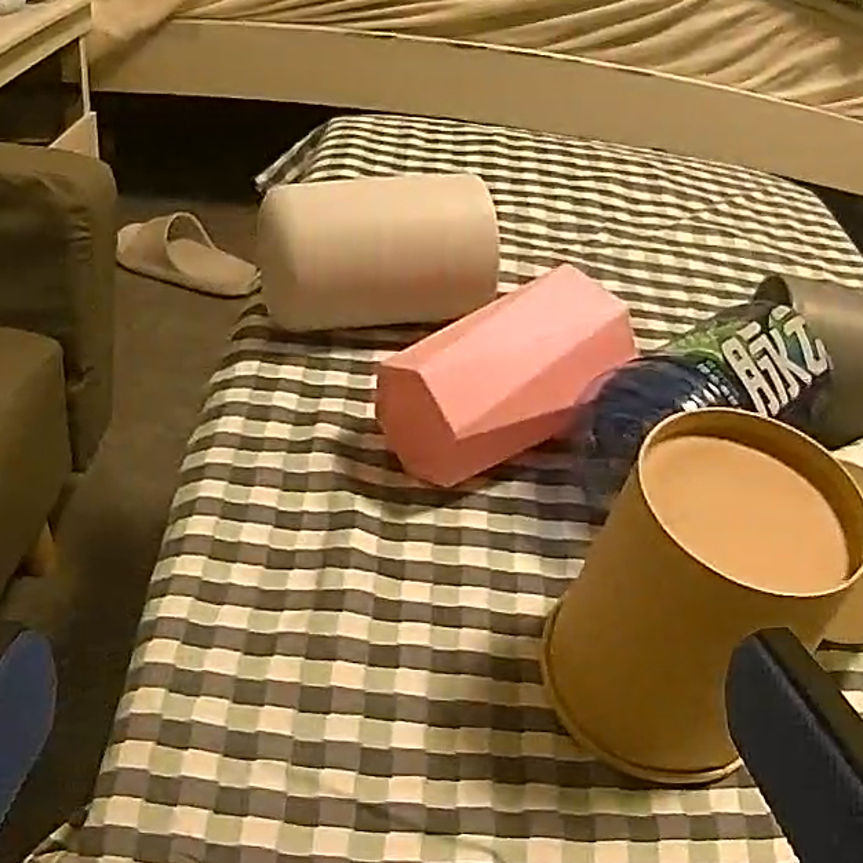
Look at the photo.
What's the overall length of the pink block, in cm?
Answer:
Roughly 10.8 cm
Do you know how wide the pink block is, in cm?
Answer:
Roughly 5.5 cm
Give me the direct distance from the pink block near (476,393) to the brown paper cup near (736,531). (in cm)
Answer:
Roughly 11.7 cm
